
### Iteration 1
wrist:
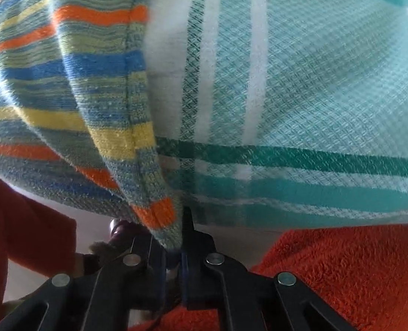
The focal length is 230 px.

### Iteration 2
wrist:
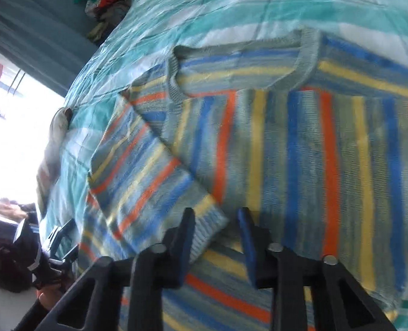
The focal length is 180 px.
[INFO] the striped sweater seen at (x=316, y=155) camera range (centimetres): 10.3
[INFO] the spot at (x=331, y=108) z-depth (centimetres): 10.3
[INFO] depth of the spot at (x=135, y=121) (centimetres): 22.0
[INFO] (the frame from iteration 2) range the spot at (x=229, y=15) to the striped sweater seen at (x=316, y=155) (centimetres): 24.8
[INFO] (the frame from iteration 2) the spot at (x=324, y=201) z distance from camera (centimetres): 9.4
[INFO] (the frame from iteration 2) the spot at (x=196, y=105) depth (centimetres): 17.6
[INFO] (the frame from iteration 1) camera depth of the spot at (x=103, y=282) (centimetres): 6.6
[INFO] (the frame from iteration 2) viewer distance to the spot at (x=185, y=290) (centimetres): 12.5
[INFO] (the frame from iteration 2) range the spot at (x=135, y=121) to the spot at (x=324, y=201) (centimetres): 21.9
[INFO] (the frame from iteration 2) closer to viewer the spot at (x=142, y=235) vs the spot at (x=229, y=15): spot at (x=142, y=235)
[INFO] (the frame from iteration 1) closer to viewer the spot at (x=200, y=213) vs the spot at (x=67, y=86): spot at (x=67, y=86)
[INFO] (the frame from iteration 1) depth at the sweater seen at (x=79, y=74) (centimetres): 7.7
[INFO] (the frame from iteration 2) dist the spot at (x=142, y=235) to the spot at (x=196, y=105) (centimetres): 13.7
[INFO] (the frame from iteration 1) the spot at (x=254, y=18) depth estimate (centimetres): 7.3
